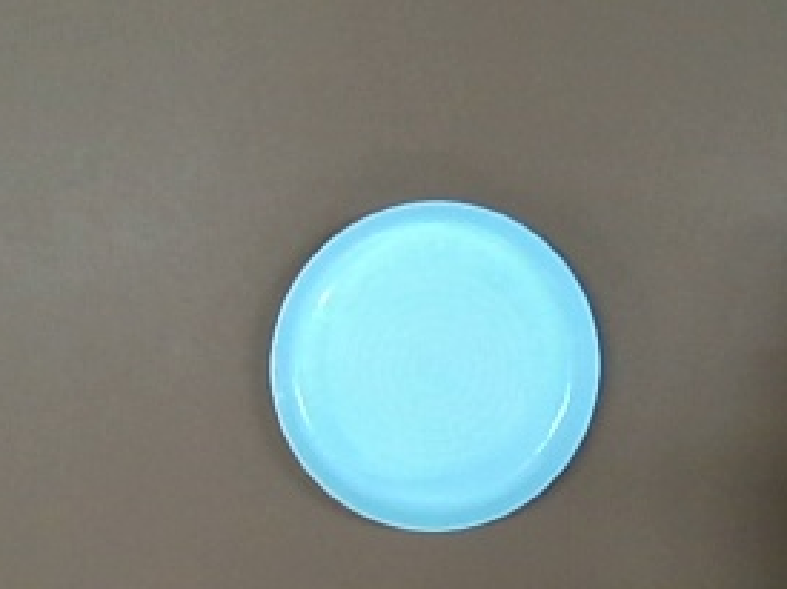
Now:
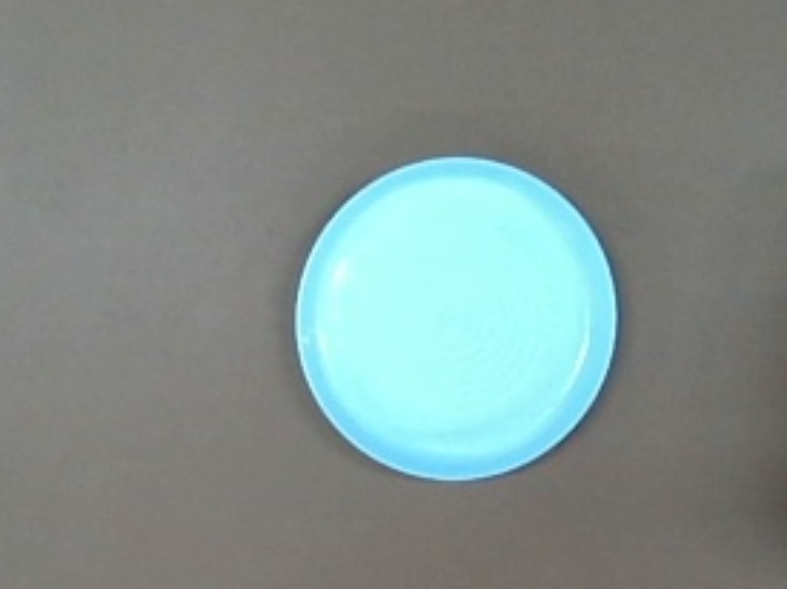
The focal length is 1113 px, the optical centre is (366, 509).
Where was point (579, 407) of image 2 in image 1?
[559, 460]
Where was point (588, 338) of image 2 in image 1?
[569, 390]
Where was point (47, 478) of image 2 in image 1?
[7, 517]
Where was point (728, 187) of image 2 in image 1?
[715, 239]
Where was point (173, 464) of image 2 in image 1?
[139, 505]
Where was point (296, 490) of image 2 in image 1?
[266, 535]
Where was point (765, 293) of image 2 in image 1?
[749, 347]
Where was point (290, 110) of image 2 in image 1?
[269, 144]
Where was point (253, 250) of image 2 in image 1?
[227, 287]
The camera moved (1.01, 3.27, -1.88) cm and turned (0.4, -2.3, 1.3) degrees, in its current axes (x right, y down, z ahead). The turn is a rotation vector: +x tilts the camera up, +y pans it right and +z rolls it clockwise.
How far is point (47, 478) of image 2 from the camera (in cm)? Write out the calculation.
Match in image 1: (7, 517)
Lens distortion: small
Without the rotation = (7, 517) rotated by (-0.4, 2.3, -1.3) degrees = (56, 532)
Shift in y = 532 − 478 = 54 px
Pixels from centre = 532 − 509 = 23 px
Depth = (focal length × move down − pixels from centre × move ahead) ÷ shift = (1113 × 3.27 − 23 × (-1.88)) ÷ 54 = (3639.51 − (-43.24)) ÷ 54 = 3682.75 ÷ 54 = 68.2 cm
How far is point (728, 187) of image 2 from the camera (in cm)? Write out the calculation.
Match in image 1: (715, 239)
Lens distortion: small
Without the rotation = (715, 239) rotated by (-0.4, 2.3, -1.3) degrees = (758, 235)
Shift in y = 235 − 187 = 48 px
Pixels from centre = 235 − 509 = -274 px
Depth = (focal length × move down − pixels from centre × move ahead) ÷ shift = (1113 × 3.27 − (-274) × (-1.88)) ÷ 48 = (3639.51 − 515.12) ÷ 48 = 3124.39 ÷ 48 = 65.1 cm
